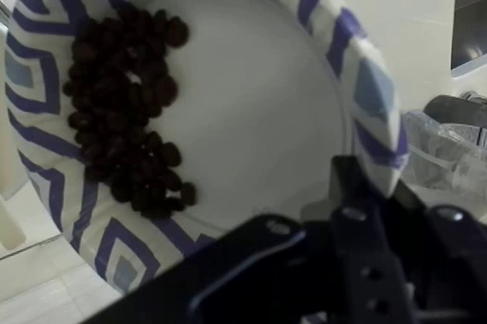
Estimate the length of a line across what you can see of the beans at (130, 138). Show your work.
Real size ≈ 7.7 cm
Edge pixels: (123, 7), (134, 210)
Size in the image = √((134 - 123)² + (210 - 7)²) = 203 px
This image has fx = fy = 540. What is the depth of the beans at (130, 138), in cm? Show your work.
Depth = focal length × real size / size in the image = 540 × 7.7 / 203 = 20.5 cm
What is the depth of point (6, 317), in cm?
34.9
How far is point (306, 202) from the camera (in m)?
0.192
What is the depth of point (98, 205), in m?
0.206
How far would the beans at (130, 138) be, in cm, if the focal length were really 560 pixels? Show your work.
Depth = focal length × real size / size in the image = 560 × 7.7 / 203 = 21.2 cm
